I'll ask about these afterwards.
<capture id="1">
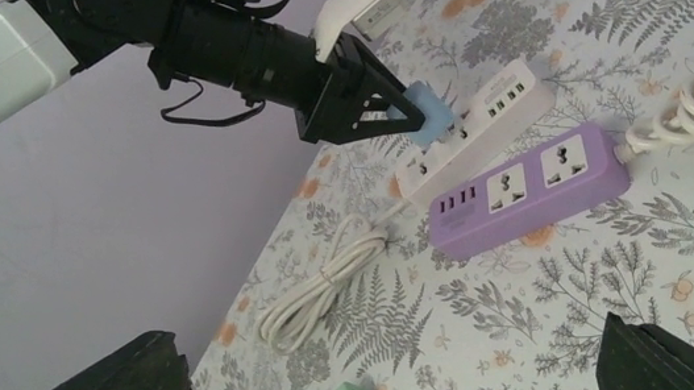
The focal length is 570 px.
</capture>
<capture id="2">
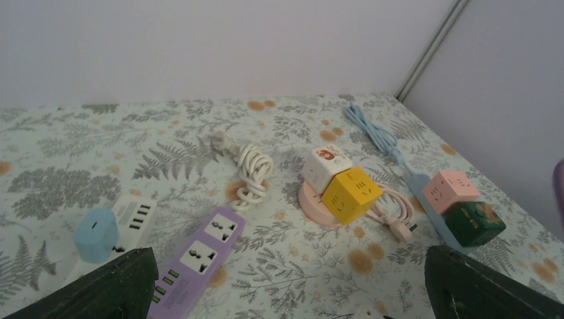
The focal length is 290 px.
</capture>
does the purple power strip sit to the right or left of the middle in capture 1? right
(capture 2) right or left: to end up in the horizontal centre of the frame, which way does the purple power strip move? right
